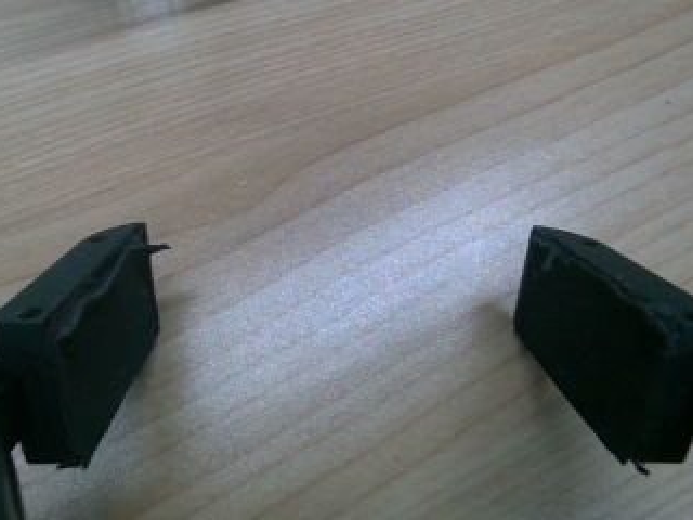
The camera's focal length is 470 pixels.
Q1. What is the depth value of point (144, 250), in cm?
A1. Depth: 8.0 cm.

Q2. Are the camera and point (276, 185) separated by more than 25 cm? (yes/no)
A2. no

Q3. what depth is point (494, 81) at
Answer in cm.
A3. 14.0 cm or so.

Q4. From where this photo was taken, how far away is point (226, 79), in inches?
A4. Roughly 5.2 in from the viewpoint.

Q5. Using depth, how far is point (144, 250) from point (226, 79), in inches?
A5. Roughly 2.8 in in a straight line.

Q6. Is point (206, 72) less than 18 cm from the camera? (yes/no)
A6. yes

